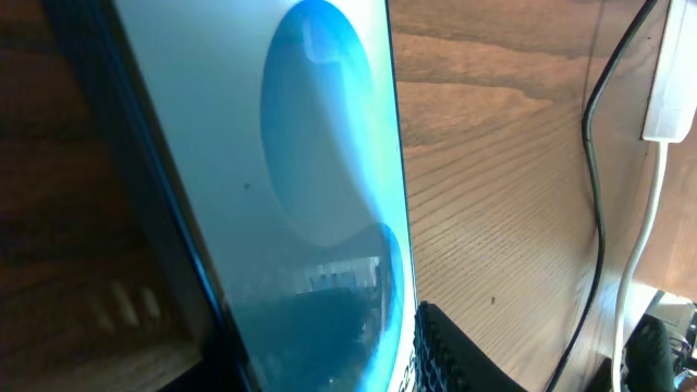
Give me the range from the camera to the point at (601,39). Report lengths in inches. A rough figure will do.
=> Relative to the camera, the point at (601,39) sits at a depth of 8 inches.
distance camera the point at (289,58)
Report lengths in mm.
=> The point at (289,58) appears at a camera distance of 69 millimetres.
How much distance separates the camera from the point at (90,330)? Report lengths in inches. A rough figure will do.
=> The distance between the lens and the point at (90,330) is 3 inches.
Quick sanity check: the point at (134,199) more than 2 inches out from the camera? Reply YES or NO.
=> YES.
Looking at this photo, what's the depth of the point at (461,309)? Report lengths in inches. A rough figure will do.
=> The distance from the camera to the point at (461,309) is 7 inches.
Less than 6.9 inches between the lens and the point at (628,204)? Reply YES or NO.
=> NO.
